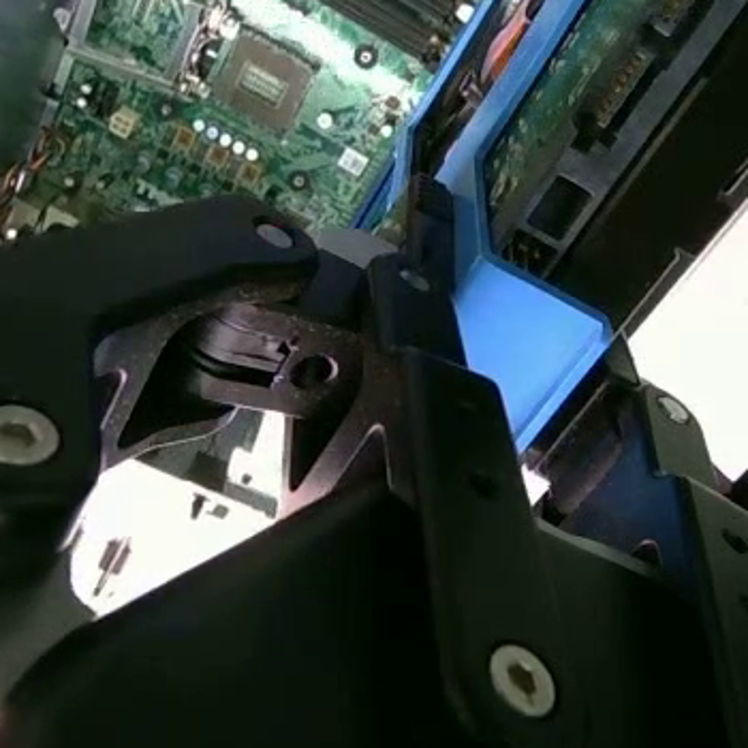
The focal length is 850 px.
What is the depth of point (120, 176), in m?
0.45
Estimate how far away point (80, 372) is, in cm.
7.5
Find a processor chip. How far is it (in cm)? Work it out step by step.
Location: (261, 84)
Edge pixels: (224, 62), (302, 101)
Size in pixels = sqrt((302 - 224)^2 + (101 - 62)^2) = 87 px
Physical size ≈ 4.2 cm
Depth = focal length * physical size / size in pixels = 850 * 4.2 / 87 = 41.0 cm
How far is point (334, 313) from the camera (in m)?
0.11
